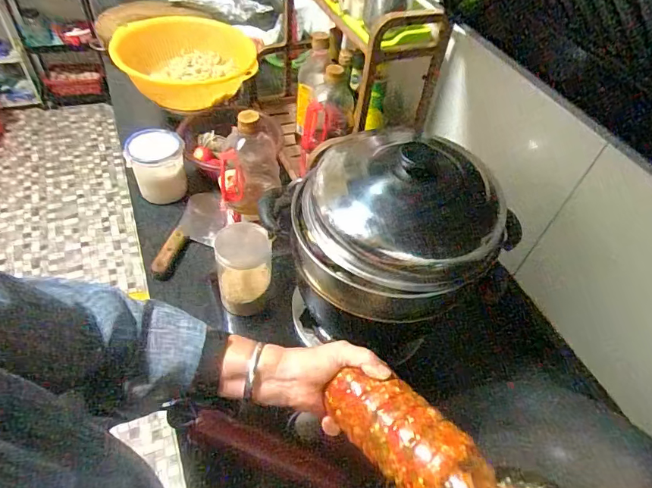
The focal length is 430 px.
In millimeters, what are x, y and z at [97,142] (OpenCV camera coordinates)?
(-1125, -498, 2124)

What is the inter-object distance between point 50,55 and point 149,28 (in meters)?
1.456

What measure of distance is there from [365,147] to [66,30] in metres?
2.106

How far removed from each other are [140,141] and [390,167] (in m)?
0.519

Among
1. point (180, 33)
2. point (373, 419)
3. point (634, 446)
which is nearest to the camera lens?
point (373, 419)

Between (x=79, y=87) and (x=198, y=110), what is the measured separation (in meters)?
1.632

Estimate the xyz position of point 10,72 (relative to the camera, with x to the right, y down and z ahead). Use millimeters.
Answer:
(-1535, -837, 2104)

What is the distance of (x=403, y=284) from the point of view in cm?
48.4

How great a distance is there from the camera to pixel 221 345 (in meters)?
0.455

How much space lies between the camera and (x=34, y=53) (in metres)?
2.130

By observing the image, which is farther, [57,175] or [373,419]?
[57,175]

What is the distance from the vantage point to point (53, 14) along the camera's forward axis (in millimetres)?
1993

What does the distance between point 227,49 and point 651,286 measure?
3.220ft

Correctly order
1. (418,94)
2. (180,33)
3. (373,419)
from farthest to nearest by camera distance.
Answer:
(180,33)
(418,94)
(373,419)

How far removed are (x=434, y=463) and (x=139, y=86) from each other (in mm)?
938

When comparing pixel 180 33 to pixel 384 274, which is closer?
pixel 384 274

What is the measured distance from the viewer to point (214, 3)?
138.8cm

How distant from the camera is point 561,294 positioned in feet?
2.280

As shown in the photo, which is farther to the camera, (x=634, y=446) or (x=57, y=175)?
(x=57, y=175)

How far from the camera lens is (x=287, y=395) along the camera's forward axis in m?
0.454

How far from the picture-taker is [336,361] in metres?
0.450

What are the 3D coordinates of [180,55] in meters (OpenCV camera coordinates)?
(-0.361, -0.469, 1.075)

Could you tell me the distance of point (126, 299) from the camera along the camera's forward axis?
43.6 centimetres
